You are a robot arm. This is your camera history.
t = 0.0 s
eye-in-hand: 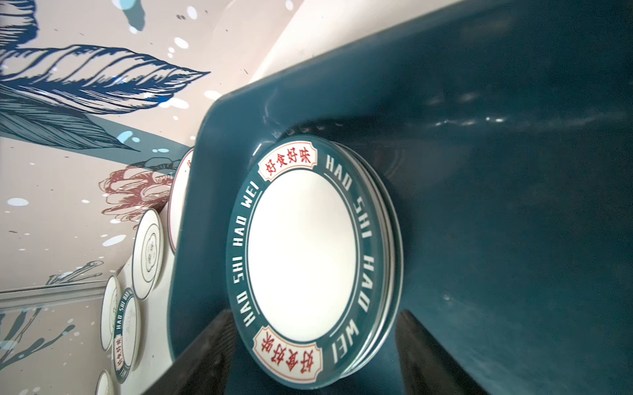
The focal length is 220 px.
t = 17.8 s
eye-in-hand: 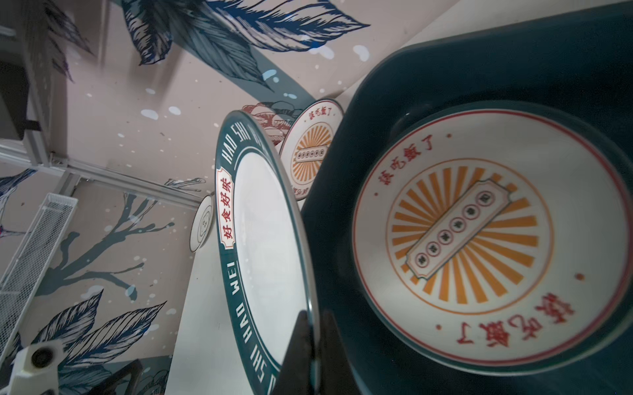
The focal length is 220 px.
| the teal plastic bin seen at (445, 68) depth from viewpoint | 19.5 cm |
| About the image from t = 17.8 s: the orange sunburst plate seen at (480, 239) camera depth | 15.1 cm |
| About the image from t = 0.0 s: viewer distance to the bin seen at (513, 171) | 12.4 cm |
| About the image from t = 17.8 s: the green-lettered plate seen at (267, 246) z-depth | 16.2 cm |
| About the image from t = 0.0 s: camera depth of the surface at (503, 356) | 11.8 cm |
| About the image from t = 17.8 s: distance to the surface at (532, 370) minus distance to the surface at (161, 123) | -39.2 cm |
